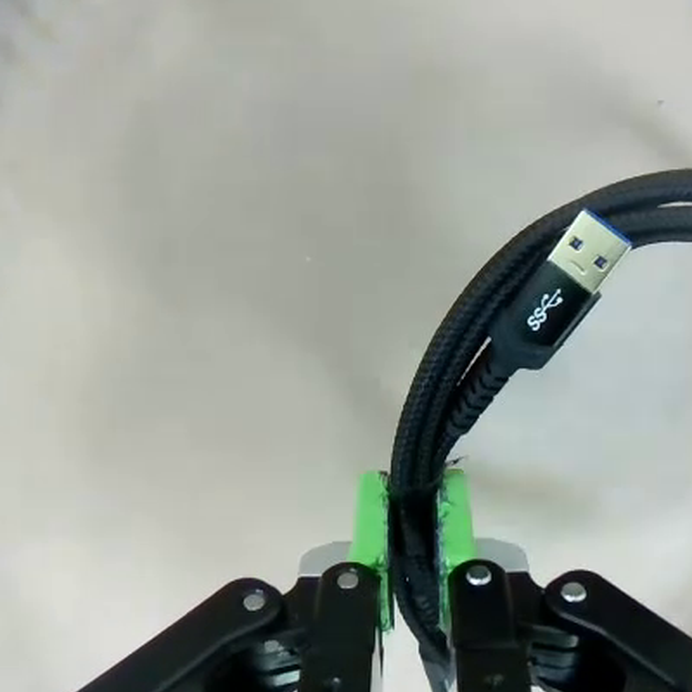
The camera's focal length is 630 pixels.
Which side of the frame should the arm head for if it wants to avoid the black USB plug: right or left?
Left
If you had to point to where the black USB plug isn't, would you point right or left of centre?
Left
